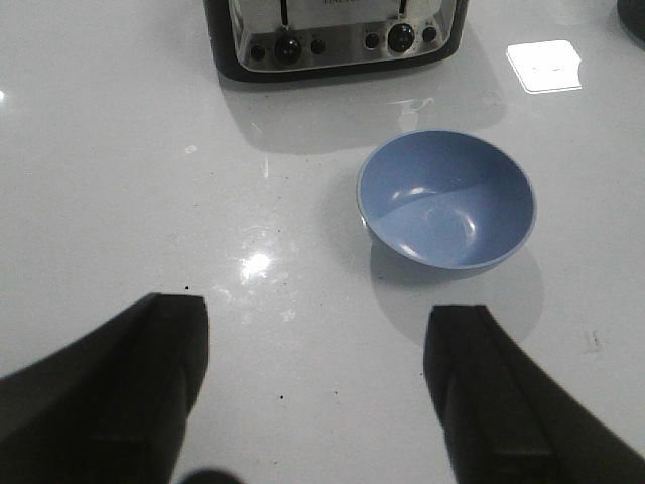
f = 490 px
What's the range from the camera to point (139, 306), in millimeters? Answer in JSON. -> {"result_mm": 104}
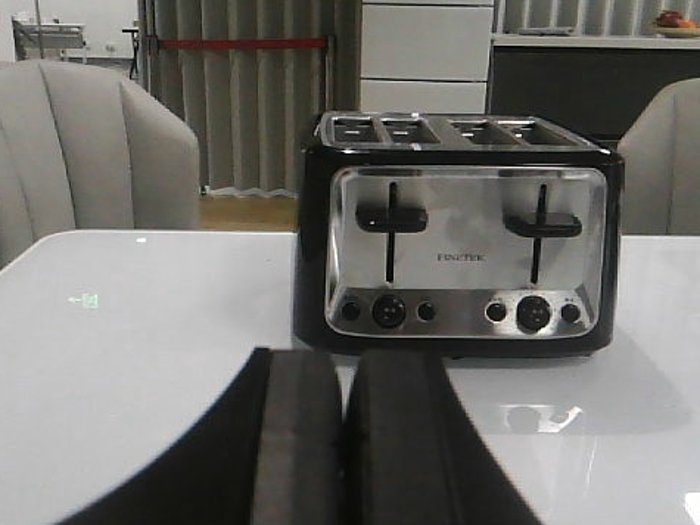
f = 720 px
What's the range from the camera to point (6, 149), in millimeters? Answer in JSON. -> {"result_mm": 1451}
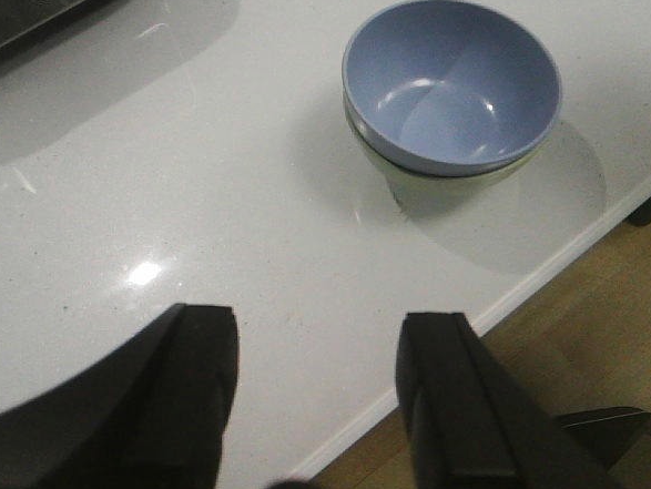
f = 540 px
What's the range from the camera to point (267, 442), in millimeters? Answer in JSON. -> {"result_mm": 320}
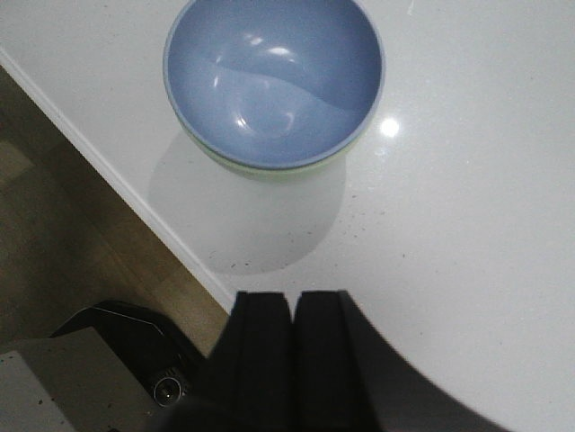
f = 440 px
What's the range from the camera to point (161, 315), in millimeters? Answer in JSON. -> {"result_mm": 1011}
